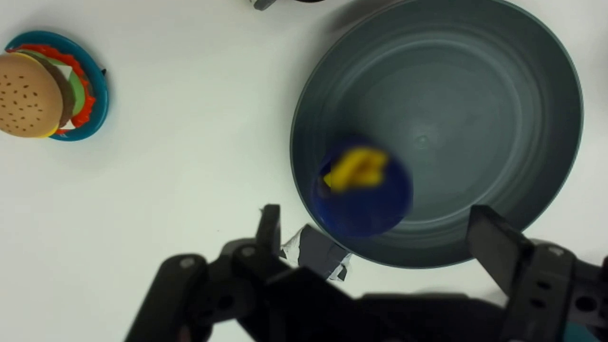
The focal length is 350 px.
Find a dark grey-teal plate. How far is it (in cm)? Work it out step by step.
Position in the image: (446, 80)
Edges: (291, 133), (580, 133)
Span in the image = 580 − 291 = 289 px
Physical span ≈ 24.4 cm
Distance = focal length × physical span ÷ span in the image = 350 × 24.4 ÷ 289 = 29.6 cm
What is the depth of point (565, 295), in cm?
8.8
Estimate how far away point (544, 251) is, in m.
0.115
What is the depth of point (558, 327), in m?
0.076
